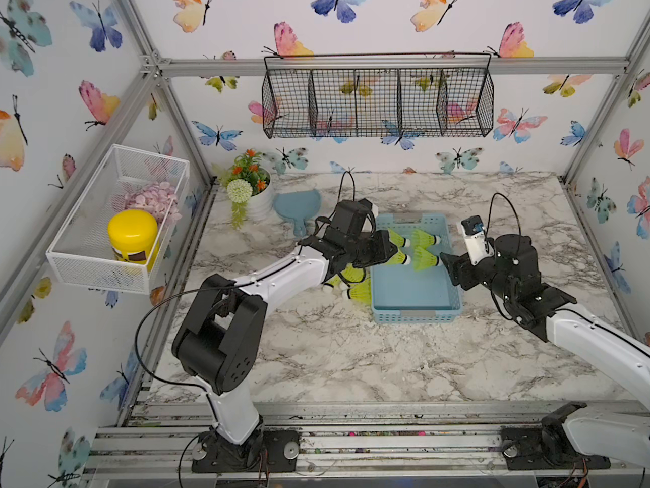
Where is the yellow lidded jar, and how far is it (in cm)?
(132, 233), 64.1 cm
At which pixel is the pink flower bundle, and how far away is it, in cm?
(161, 199), 70.5 cm
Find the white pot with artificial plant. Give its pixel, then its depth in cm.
(247, 183), 101.4 cm
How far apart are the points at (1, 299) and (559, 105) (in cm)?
124.0
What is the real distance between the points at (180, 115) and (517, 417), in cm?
113.1
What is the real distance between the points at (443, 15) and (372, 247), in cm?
56.5
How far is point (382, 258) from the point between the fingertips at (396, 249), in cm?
11.0
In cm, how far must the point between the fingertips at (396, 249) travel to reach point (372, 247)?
11.5
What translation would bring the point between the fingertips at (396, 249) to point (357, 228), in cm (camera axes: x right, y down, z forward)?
-8.6, -5.4, -16.0
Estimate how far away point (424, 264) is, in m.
0.991
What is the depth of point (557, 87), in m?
1.031
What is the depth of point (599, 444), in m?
0.580
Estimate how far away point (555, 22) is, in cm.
89.8
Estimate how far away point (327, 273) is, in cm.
67.0
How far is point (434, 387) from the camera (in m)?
0.835
